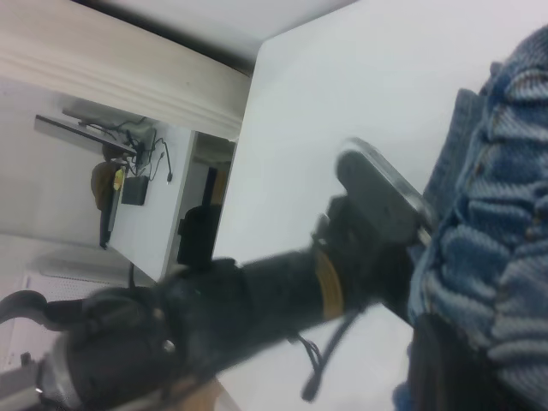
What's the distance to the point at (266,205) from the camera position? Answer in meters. Depth: 0.826 m.
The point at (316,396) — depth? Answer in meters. About 0.610 m from the camera.
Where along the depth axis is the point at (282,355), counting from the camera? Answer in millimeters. That's 694 mm.
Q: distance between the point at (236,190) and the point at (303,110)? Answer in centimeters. Roughly 23.3 cm.
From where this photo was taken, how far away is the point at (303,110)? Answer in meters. Estimated at 0.778 m.
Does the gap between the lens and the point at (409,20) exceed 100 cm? no
